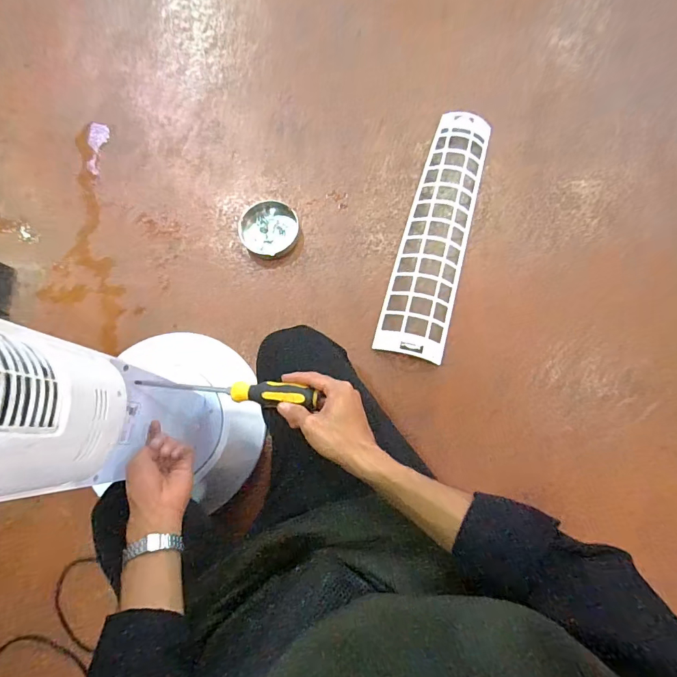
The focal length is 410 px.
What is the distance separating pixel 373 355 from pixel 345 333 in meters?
0.068

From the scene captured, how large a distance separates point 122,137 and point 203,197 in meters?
0.230

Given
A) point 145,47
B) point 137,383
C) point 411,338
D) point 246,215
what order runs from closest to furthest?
1. point 137,383
2. point 411,338
3. point 246,215
4. point 145,47

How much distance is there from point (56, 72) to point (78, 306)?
0.567 meters

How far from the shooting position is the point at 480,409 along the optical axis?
76.4 cm

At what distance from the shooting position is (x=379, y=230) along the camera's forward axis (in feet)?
2.733

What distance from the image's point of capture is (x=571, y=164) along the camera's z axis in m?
0.857

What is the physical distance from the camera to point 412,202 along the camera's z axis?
2.761ft

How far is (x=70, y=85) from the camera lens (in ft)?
3.041

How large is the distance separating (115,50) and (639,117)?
1182 mm

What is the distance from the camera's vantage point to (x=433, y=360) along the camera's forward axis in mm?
765

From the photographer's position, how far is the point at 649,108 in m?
0.917

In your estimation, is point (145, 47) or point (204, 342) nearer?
point (204, 342)

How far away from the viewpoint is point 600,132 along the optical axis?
860 mm

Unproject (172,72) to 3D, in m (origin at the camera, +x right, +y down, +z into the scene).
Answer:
(-0.381, -0.610, 0.937)

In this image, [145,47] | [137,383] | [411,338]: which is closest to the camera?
[137,383]

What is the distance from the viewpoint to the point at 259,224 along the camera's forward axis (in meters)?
0.843

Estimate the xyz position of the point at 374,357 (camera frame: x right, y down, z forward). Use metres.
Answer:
(0.069, 0.036, 0.786)

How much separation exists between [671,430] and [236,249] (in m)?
0.969

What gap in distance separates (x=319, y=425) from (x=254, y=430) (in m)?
0.348

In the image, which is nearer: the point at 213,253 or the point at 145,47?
the point at 213,253

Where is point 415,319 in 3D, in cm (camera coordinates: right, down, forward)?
(14.3, -3.5, 76.2)

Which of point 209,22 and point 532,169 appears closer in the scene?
point 532,169
